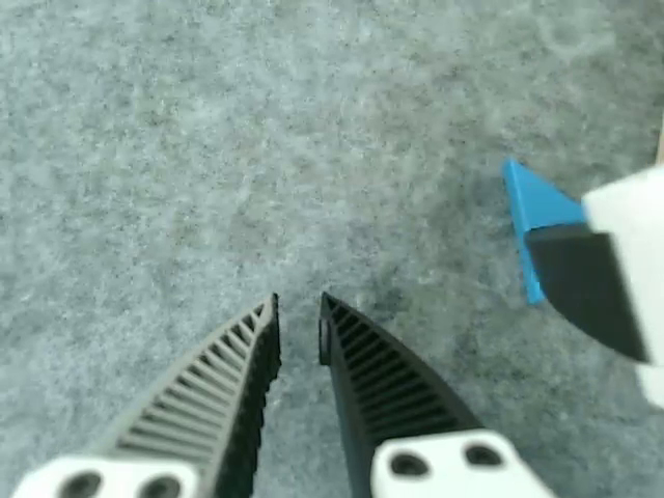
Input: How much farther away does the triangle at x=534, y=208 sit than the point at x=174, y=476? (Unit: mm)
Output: 76mm more distance.
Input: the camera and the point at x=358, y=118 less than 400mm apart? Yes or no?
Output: Yes
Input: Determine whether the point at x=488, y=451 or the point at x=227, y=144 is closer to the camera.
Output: The point at x=488, y=451.
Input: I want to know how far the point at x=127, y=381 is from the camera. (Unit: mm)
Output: 140mm.
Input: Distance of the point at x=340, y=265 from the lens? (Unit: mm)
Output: 147mm.
